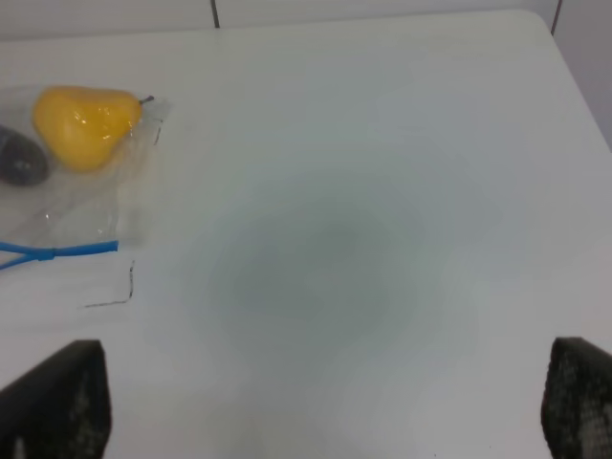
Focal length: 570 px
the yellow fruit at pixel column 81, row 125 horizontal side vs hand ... left
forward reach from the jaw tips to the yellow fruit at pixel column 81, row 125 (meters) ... 0.396
